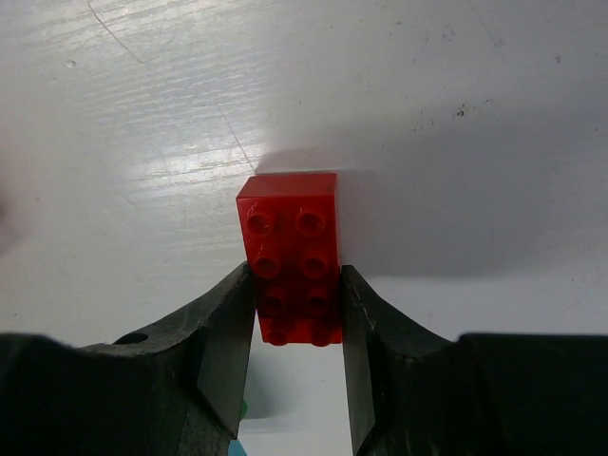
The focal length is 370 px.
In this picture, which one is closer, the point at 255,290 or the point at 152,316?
the point at 255,290

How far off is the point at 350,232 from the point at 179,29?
0.089m

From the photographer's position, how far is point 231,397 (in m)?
0.102

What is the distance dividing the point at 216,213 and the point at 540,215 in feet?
0.392

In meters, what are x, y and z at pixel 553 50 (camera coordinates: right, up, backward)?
(0.070, 0.051, -0.107)

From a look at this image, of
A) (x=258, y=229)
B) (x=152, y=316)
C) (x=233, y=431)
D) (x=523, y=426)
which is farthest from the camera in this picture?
(x=152, y=316)

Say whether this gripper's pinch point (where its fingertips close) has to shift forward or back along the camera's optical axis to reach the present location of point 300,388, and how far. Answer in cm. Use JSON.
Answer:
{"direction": "forward", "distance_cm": 4.2}

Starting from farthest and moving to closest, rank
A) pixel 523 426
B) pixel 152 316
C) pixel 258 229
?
pixel 152 316 → pixel 258 229 → pixel 523 426

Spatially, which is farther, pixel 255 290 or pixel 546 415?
pixel 255 290

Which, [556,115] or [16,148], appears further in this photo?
[16,148]

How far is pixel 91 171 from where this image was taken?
0.140m

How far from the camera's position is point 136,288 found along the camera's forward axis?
0.550ft

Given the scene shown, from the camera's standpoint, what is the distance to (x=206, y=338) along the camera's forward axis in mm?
79

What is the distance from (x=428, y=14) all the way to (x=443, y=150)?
0.135 ft

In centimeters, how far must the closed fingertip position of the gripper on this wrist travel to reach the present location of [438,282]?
5.7

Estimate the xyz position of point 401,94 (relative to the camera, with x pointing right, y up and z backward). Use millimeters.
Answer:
(28, 41, -117)

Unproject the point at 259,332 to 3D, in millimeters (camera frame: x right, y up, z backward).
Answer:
(-24, -49, -174)

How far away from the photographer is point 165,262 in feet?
0.521

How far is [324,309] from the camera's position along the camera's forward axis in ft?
0.455

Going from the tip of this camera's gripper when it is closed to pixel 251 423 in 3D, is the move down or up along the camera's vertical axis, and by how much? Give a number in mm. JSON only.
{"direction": "down", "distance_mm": 94}

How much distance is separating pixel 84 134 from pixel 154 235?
45 millimetres

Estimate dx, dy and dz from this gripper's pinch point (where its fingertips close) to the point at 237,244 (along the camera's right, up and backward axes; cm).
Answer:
(-2.4, 1.1, -0.1)

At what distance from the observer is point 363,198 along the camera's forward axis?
0.135 m

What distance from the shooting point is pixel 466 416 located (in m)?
0.033

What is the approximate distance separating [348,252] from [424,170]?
4.3cm

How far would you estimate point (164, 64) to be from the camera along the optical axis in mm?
119

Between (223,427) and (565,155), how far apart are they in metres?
0.132
